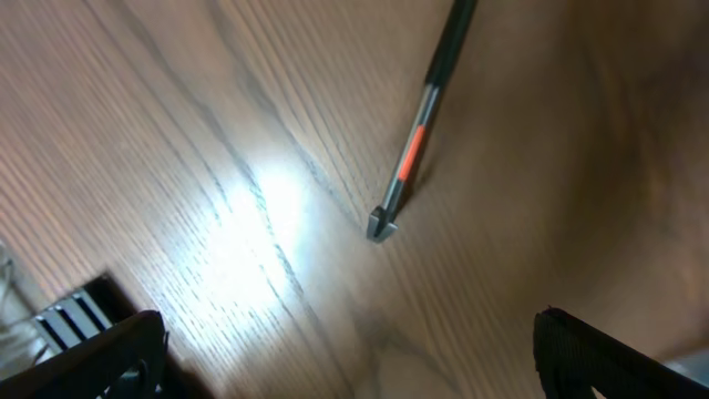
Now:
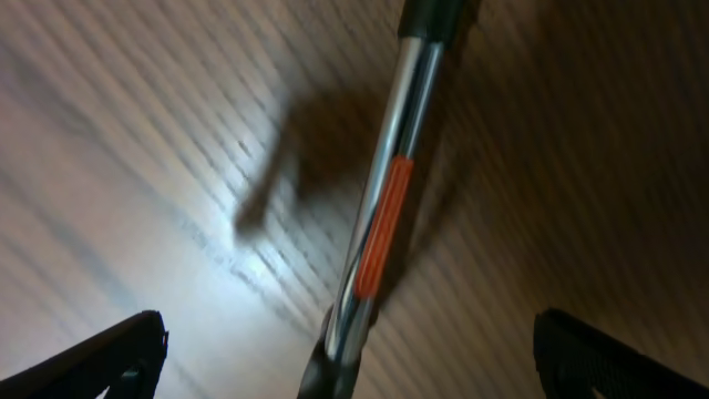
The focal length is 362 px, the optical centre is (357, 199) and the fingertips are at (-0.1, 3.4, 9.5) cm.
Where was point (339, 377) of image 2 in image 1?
[386, 217]
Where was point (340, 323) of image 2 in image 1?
[389, 193]
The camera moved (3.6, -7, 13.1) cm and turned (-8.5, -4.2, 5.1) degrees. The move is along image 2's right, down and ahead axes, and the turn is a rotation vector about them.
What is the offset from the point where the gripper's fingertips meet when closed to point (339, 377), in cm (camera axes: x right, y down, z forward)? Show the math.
Match in image 1: (386, 217)
Lens distortion: small
Corrected for the turn = (386, 217) rotated by (8.5, 4.2, -5.1) degrees = (412, 159)
Disparity in y = 159 − 377 = -218 px
Pixels from centre = 159 − 199 = -40 px
Depth = (focal length × move down − pixels from centre × move ahead) ÷ disparity = (362 × (-7) − (-40) × 13.1) ÷ (-218) = (-2534 − (-524)) ÷ (-218) = -2010 ÷ (-218) = 9.2 cm
Right of the camera = (x − centre x) × depth ÷ focal length = (339 − 357) × 9.2 ÷ 362 = -0.5 cm
Down from the camera = (y − centre y) × depth ÷ focal length = (377 − 199) × 9.2 ÷ 362 = 4.5 cm
Offset = (right, down, depth) − fingertips = (-0.5, 4.5, 9.2) − (-0.1, 3.4, 9.5) = (-0.4, 1.1, -0.3) cm
If I closed now, would that point be between the fingertips? yes
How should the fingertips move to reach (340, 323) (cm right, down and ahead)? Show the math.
Match in image 1: (389, 193)
Lens distortion: small
Corrected for the turn = (389, 193) rotated by (8.5, 4.2, -5.1) degrees = (414, 134)
Disparity in y = 134 − 323 = -189 px
Pixels from centre = 134 − 199 = -65 px
Depth = (focal length × move down − pixels from centre × move ahead) ÷ disparity = (362 × (-7) − (-65) × 13.1) ÷ (-189) = (-2534 − (-851.5)) ÷ (-189) = -1682.5 ÷ (-189) = 8.9 cm
Right of the camera = (x − centre x) × depth ÷ focal length = (340 − 357) × 8.9 ÷ 362 = -0.4 cm
Down from the camera = (y − centre y) × depth ÷ focal length = (323 − 199) × 8.9 ÷ 362 = 3.0 cm
Offset = (right, down, depth) − fingertips = (-0.4, 3.0, 8.9) − (-0.1, 3.4, 9.5) = (-0.3, -0.4, -0.6) cm
If I closed now, would that point be between the fingertips? yes
